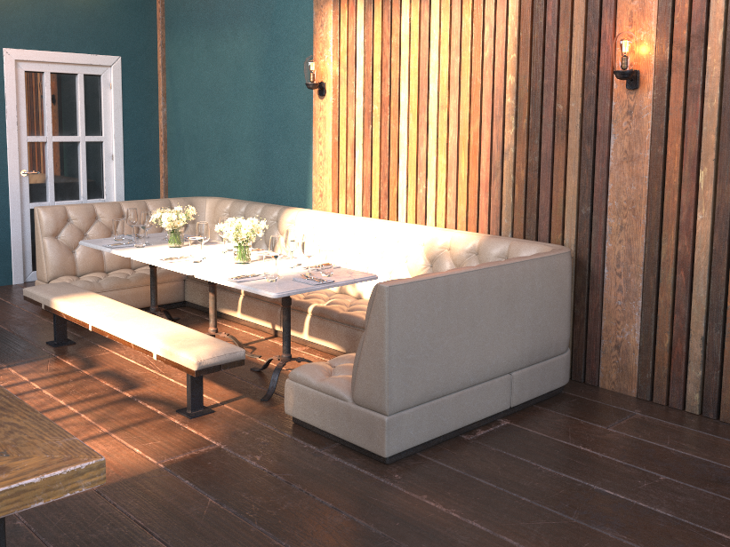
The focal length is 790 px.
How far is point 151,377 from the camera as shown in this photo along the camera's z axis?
194 inches

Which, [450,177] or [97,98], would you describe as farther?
[97,98]

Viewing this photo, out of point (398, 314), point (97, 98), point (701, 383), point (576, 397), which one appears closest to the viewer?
point (398, 314)

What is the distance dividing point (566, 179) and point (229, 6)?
13.2 feet

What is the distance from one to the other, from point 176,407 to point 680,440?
2677 millimetres

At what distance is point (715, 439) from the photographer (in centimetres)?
403

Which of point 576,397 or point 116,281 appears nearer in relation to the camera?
point 576,397

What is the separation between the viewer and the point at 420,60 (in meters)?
5.52

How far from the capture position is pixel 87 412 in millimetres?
4362

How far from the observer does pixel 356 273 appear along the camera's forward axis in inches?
188

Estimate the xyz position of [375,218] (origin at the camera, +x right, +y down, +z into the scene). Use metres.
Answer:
(0.08, -0.41, 5.91)

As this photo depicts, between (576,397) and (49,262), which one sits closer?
(576,397)

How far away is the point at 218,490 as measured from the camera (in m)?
3.48

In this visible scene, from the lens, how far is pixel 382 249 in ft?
18.7

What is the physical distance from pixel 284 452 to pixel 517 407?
1.34 m

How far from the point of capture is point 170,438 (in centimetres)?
403

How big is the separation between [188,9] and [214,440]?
5.23 meters

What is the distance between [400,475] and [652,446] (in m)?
1.31

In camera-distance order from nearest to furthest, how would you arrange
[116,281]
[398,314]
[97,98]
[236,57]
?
[398,314], [116,281], [236,57], [97,98]

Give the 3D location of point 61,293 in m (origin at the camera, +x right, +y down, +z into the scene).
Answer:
(-2.05, 0.13, 5.42)

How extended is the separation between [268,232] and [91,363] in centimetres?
197

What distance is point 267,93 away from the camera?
6978mm

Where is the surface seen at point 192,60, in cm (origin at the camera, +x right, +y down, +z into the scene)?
(-173, -214, 782)
